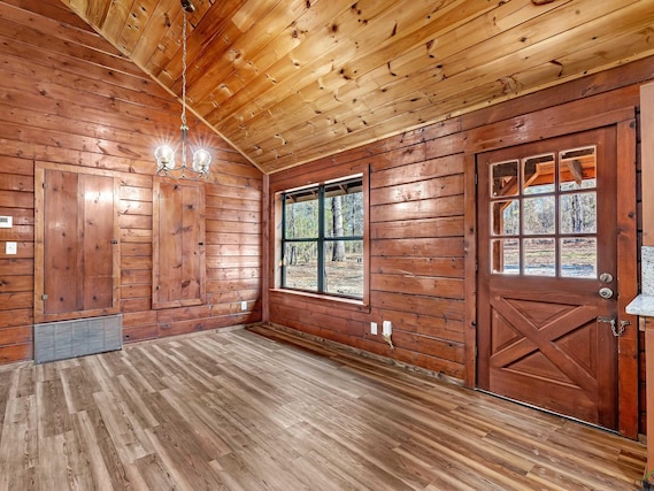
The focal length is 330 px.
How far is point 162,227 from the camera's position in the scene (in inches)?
169

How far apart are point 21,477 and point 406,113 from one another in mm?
3757

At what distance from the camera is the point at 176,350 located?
399 cm

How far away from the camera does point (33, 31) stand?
3449mm

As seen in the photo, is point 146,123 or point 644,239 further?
point 146,123

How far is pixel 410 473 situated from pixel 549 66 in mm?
2765

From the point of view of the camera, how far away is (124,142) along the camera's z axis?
4.04 m

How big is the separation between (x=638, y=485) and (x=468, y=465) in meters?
0.80

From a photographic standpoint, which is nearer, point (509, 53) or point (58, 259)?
point (509, 53)

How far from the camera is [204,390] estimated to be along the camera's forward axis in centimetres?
286

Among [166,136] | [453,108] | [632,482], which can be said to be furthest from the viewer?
[166,136]

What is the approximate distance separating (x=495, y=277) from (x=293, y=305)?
9.25 ft

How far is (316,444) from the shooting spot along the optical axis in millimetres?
2083

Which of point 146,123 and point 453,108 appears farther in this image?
point 146,123

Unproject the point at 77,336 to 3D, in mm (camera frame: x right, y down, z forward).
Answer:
(-2822, 1025, 3680)

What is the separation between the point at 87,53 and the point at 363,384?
4.71 m

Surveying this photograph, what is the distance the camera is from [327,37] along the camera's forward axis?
273cm

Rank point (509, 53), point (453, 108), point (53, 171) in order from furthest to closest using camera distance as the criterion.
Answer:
point (53, 171)
point (453, 108)
point (509, 53)

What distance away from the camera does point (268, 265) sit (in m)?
5.24

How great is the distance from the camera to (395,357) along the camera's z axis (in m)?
3.48

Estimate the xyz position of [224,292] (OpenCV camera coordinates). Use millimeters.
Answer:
(-1524, 698, 4883)

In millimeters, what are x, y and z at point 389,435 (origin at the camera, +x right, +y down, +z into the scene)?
(405, 1247, 2192)

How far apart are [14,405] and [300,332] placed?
2.95 meters
